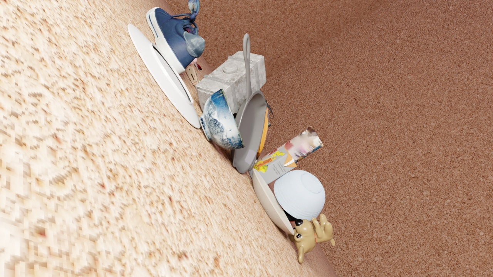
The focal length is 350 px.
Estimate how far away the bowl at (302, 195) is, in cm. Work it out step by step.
Opposite edges: (274, 193), (325, 193)
Real span ~ 14.0 cm
Span in pixels = 325 - 274 = 51 px
Distance = focal length * real span / span in pixels = 350 * 14.0 / 51 = 96.1 cm
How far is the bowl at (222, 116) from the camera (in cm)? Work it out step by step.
Opposite edges: (214, 92), (235, 149)
Real span ~ 11.1 cm
Span in pixels = sqrt((235 - 214)**2 + (149 - 92)**2) = 61 px
Distance = focal length * real span / span in pixels = 350 * 11.1 / 61 = 63.7 cm
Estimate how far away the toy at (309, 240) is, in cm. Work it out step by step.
Opposite edges: (291, 241), (332, 225)
Real span ~ 11.1 cm
Span in pixels = sqrt((332 - 291)**2 + (241 - 225)**2) = 44 px
Distance = focal length * real span / span in pixels = 350 * 11.1 / 44 = 88.3 cm
